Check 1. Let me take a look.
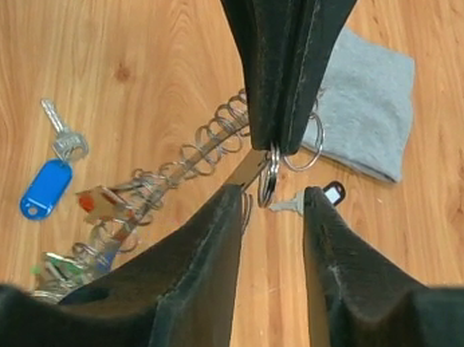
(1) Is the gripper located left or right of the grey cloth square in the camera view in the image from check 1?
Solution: left
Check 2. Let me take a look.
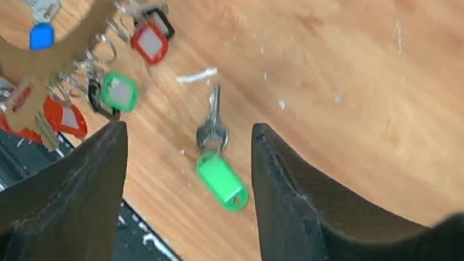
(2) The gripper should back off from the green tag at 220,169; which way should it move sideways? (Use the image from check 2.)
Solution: left
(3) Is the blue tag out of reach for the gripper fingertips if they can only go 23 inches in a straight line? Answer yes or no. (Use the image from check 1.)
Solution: no
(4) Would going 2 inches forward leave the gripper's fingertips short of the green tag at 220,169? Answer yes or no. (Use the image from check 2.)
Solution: yes
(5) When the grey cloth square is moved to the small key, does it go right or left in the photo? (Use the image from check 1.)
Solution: left
